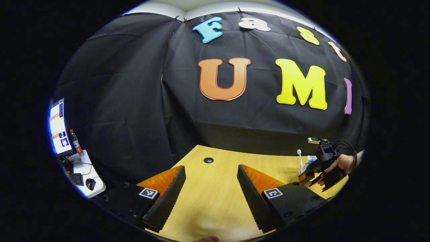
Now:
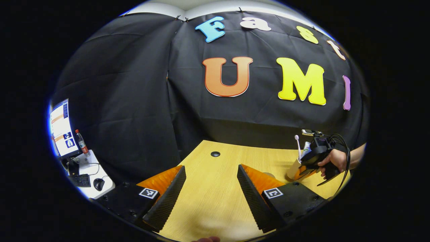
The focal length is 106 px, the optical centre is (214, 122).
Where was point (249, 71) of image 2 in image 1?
[246, 73]
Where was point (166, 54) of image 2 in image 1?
[162, 55]
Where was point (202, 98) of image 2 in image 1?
[196, 102]
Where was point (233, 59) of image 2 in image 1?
[230, 60]
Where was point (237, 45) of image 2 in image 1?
[234, 45]
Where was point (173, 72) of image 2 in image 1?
[167, 73]
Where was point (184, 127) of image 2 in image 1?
[178, 131]
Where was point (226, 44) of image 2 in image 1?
[223, 45]
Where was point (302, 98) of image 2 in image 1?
[302, 103]
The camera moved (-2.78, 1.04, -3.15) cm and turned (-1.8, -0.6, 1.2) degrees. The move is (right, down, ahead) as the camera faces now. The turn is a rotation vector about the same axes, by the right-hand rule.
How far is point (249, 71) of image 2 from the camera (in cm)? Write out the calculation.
Match in image 1: (246, 73)
Lens distortion: too large to triangulate
Estimated depth: about 55.0 cm
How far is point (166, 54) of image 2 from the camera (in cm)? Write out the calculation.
Match in image 1: (162, 55)
Lens distortion: too large to triangulate
Estimated depth: about 55.8 cm
